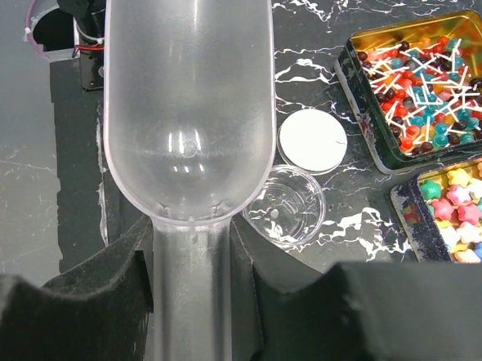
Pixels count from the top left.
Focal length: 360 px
**Question:** Determine the left-right offset of the white round lid from the fingertips. Give it in meters. A rough figure will do. Reply in plain English.
**Answer:** Laterally, the white round lid lies away from the gripper tips by 0.14 m to the right.

**Question:** Is the white round lid still farther away than 0.1 m along the line the tool tip is pointing?
**Answer:** Yes.

